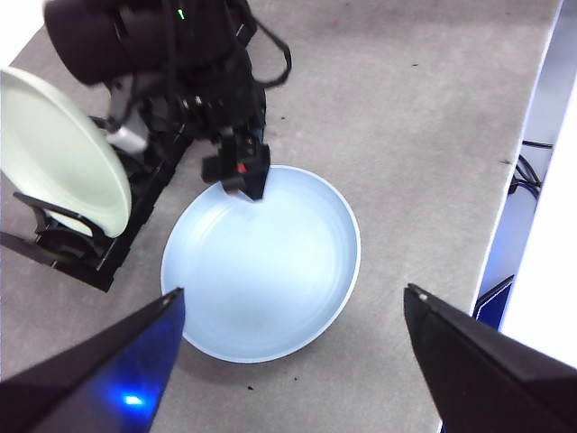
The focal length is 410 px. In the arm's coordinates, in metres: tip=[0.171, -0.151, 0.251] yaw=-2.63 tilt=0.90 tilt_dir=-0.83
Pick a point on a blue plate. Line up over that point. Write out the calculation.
Blue plate: pixel (265, 268)
Where the gripper would land: (377, 387)
Gap right in the picture ≈ -0.098 m
Gap up in the picture ≈ 0.111 m
Picture right, in the arm's axes = (cos(yaw), sin(yaw)) = (cos(-2.63), sin(-2.63)) = (-0.872, -0.490)
Picture up, in the arm's axes = (-sin(yaw), cos(yaw)) = (0.490, -0.872)
Move = gap right × picture right + gap up × picture up = -0.098 × (-0.872, -0.490) + 0.111 × (0.490, -0.872) = (0.140, -0.049) m
Target = tip + move = (0.171, -0.151) + (0.140, -0.049) = (0.311, -0.200) m
Length of the move = √(0.140² + (-0.049)²) = 0.148 m
Already lined up (within 0.02 m)? 0.148 ≥ 0.02, so no
